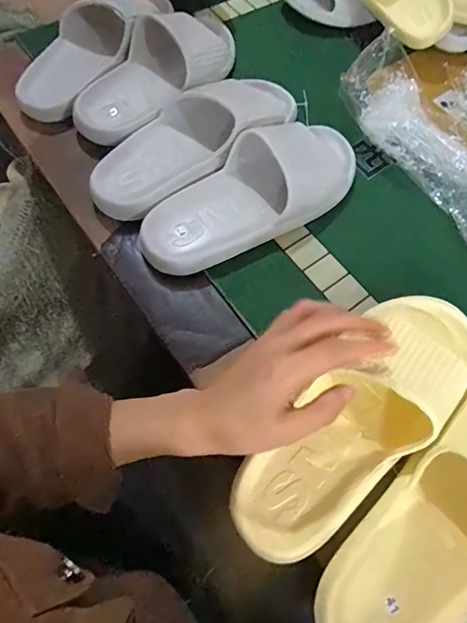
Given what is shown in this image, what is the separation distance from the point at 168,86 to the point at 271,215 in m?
0.218

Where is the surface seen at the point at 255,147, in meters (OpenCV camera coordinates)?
(0.024, -0.181, 0.464)

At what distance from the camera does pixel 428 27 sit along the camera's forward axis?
560 millimetres

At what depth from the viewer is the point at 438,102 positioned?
1.920 ft

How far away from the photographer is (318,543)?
341 millimetres

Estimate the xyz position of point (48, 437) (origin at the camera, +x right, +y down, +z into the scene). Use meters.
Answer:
(-0.134, 0.090, 0.338)

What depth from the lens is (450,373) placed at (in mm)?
358

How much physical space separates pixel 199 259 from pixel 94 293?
24.6 centimetres

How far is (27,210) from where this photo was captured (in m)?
0.554

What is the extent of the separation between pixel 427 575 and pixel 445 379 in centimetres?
14.2

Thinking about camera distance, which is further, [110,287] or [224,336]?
[110,287]

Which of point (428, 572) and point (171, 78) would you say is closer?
point (428, 572)

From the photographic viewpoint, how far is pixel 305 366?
30.2cm

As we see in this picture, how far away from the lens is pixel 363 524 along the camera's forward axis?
35.4cm

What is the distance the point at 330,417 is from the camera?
30.9cm

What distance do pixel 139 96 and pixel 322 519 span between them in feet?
1.604

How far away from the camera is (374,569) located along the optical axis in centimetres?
33.7

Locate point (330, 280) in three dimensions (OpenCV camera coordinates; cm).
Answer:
(10.2, -3.3, 45.3)

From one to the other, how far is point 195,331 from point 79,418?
0.133m

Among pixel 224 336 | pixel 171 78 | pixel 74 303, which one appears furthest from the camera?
pixel 74 303

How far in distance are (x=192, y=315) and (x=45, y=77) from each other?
0.365 metres

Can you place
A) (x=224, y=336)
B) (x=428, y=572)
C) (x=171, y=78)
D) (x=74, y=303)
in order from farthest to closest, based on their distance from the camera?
(x=74, y=303) → (x=171, y=78) → (x=224, y=336) → (x=428, y=572)

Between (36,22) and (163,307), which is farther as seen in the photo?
(36,22)
